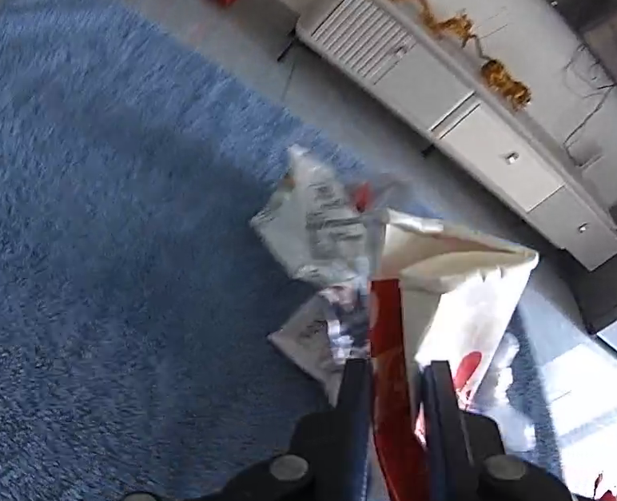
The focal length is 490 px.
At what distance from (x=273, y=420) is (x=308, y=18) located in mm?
1586

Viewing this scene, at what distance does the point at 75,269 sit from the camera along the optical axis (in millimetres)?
231

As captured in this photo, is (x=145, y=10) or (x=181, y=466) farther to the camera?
(x=145, y=10)

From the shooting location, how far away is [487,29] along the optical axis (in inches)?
67.61

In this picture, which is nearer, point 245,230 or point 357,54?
point 245,230

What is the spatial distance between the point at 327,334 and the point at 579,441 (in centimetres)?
158.0

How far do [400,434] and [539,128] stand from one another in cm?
214.4

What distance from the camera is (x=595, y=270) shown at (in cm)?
215.8

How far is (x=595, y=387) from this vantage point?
175.2 centimetres

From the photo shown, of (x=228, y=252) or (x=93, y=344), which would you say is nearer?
(x=93, y=344)

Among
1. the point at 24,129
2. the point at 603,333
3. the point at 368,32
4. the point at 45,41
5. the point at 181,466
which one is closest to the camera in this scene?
the point at 181,466

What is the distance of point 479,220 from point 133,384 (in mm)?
1854

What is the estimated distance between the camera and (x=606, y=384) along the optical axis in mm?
1845

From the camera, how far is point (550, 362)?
1.606 m

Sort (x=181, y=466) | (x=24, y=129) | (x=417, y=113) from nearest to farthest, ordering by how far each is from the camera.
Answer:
(x=181, y=466) < (x=24, y=129) < (x=417, y=113)

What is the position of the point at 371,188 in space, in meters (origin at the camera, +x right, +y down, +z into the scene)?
(0.047, -0.047, 0.364)

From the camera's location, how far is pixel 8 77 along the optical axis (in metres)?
0.261

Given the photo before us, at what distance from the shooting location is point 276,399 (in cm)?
26.2

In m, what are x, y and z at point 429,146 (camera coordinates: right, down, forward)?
(0.511, -0.447, 2.024)

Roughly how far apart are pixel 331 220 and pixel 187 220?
0.098 metres

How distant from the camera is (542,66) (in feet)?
5.867

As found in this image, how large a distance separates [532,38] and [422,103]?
589mm

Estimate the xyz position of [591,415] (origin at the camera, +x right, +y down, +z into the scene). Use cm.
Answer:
(105.5, 64.6, 157.6)
